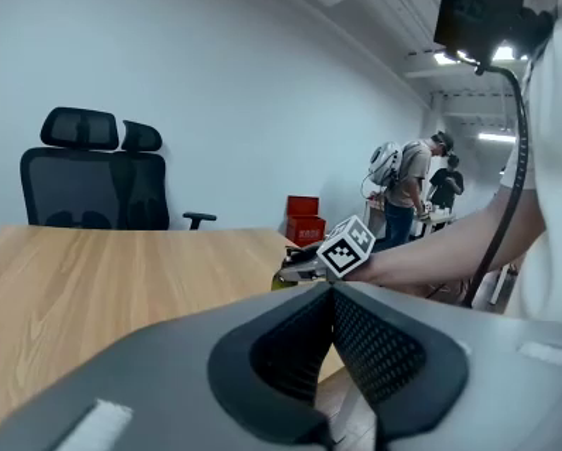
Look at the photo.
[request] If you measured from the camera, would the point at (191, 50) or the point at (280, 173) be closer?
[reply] point at (191, 50)
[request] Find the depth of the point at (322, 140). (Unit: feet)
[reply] 5.6
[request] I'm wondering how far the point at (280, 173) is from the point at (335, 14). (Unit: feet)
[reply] 4.6
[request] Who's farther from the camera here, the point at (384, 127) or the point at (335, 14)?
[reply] point at (384, 127)
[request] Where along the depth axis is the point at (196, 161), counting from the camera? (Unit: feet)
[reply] 4.3
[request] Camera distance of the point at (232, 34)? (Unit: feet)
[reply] 3.4
